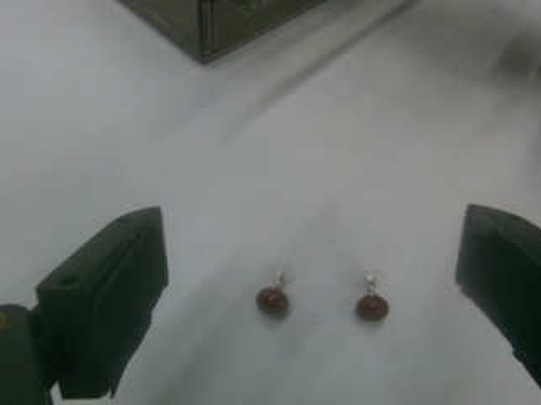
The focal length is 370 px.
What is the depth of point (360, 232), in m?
0.15
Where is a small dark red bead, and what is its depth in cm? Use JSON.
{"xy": [271, 299], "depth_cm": 12.6}
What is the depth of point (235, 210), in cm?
14.9
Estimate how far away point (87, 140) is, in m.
0.16
